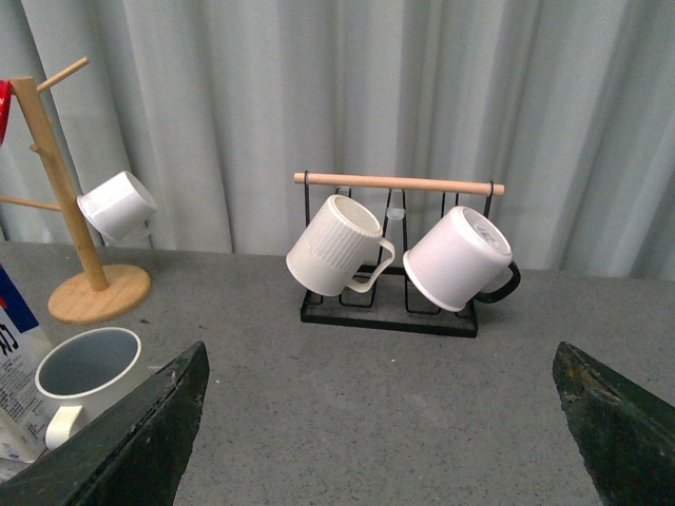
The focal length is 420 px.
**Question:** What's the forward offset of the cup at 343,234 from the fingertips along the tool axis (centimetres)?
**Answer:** 33.4

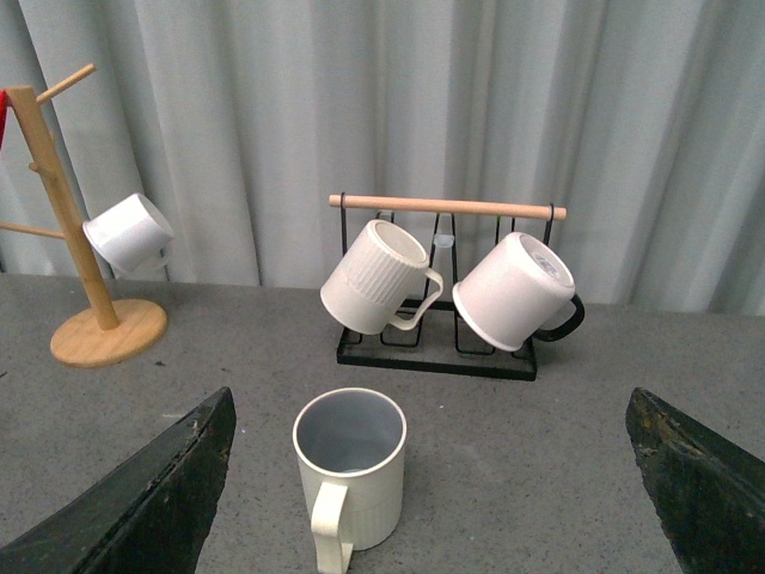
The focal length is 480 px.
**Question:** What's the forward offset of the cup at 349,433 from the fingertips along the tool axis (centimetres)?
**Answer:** 21.2

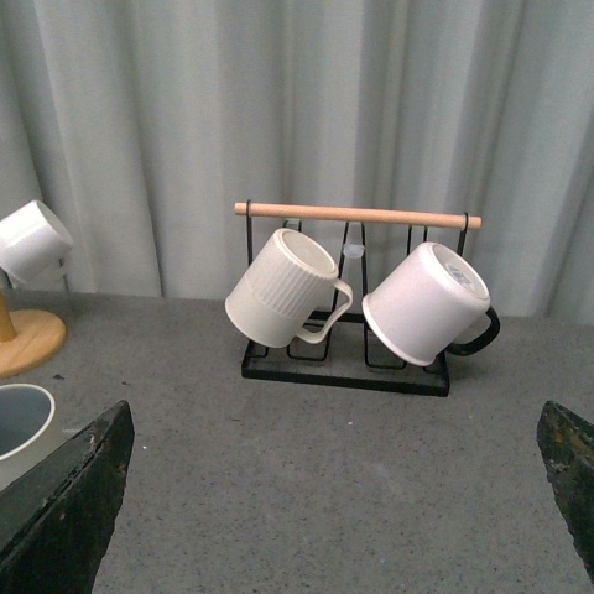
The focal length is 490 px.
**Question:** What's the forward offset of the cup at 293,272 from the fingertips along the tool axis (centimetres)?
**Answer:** 33.4

